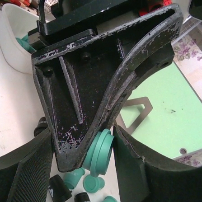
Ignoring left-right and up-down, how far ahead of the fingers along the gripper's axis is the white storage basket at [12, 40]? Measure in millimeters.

242 mm

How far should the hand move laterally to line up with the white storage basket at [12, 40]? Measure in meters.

left 0.134 m

